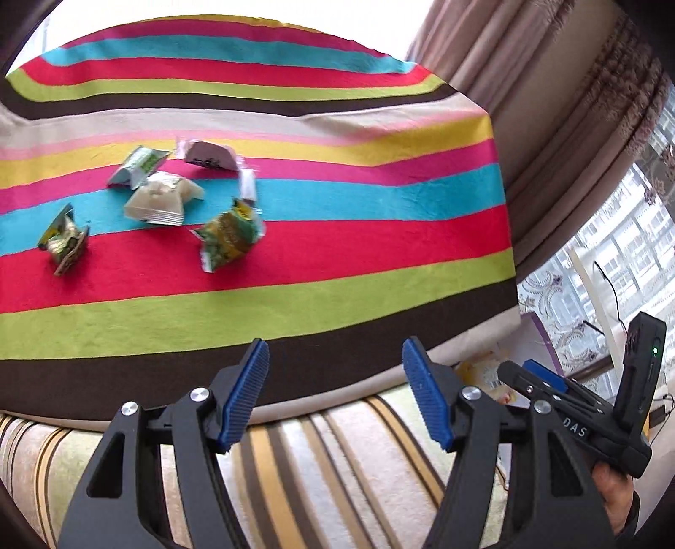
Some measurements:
Question: So how far away from us is the point at (187, 192) in this picture? (Unit: cm)
Answer: Roughly 19.9 centimeters.

Question: Find the depth of the point at (381, 317). (Unit: cm)
Answer: Roughly 22.5 centimeters.

Question: What depth does the camera see the point at (269, 320) at? (Unit: cm)
Answer: Roughly 18.7 centimeters.

Question: Roughly how far is the point at (187, 192) from the point at (270, 436) in the actual scene? (Unit: cm)
Answer: Roughly 20.9 centimeters.

Question: How distant is the point at (374, 91) from the point at (381, 317)? (Unit: cm)
Answer: Roughly 44.3 centimeters.

Question: Which one is closer up, the point at (274, 478) or the point at (270, 436)?
Answer: The point at (274, 478).

Question: Looking at this photo, what's the depth of the point at (387, 379)? (Unit: cm)
Answer: Roughly 19.3 centimeters.

